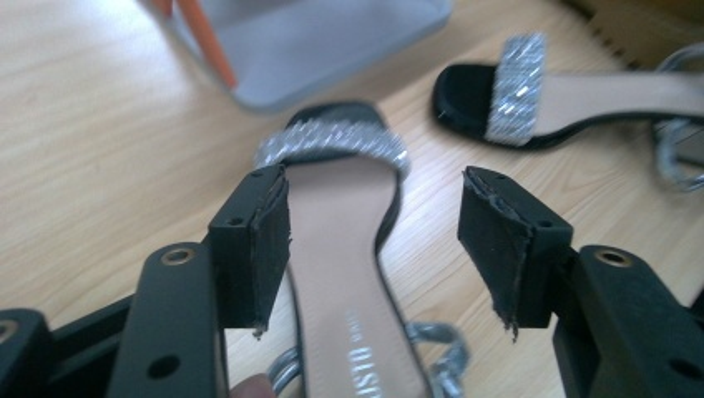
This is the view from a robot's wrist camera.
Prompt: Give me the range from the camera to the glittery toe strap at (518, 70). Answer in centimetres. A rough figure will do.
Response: 27 centimetres

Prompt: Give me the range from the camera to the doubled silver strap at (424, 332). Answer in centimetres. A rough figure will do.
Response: 16 centimetres

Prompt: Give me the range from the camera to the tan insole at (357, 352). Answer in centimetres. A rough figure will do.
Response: 15 centimetres

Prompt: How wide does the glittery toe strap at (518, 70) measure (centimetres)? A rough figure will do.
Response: 3 centimetres

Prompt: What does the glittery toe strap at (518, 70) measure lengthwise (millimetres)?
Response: 88 millimetres

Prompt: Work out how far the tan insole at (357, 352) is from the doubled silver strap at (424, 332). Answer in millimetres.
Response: 33 millimetres

